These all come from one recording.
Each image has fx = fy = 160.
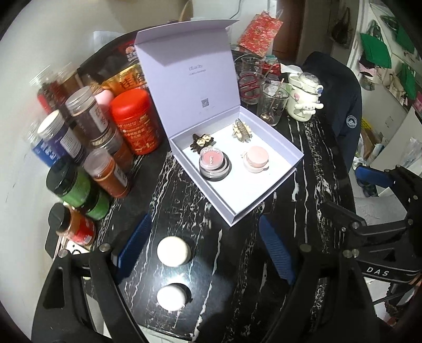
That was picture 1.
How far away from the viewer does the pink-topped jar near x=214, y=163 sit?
338 millimeters

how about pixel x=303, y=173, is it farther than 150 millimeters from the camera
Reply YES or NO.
YES

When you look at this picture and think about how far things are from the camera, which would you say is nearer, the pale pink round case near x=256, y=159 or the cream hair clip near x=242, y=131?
the pale pink round case

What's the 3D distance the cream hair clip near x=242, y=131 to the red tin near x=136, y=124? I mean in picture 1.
257 millimeters

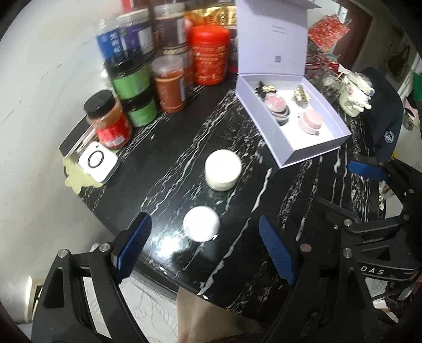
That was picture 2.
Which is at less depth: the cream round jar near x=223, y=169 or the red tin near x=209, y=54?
the cream round jar

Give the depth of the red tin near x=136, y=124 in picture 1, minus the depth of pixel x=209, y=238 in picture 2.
125 millimeters

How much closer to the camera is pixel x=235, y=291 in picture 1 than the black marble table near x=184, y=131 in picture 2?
90 millimeters

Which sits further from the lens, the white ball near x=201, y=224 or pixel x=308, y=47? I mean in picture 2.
pixel x=308, y=47

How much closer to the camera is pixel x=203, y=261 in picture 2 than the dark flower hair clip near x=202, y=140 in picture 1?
161 millimeters

